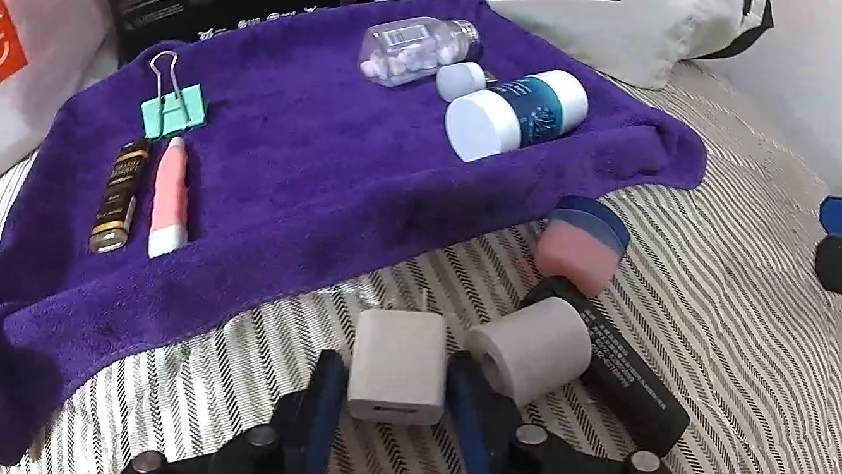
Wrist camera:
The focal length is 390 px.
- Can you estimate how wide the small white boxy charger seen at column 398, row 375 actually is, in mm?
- about 26 millimetres
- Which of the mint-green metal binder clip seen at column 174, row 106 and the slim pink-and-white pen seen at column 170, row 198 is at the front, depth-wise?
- the slim pink-and-white pen
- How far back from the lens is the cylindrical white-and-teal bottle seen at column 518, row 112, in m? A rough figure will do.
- about 0.16 metres
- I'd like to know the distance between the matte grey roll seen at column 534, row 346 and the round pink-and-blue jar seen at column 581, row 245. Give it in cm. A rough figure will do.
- about 5 centimetres
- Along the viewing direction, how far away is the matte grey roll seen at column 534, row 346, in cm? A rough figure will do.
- about 10 centimetres
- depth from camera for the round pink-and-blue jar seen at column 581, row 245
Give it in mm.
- about 136 millimetres
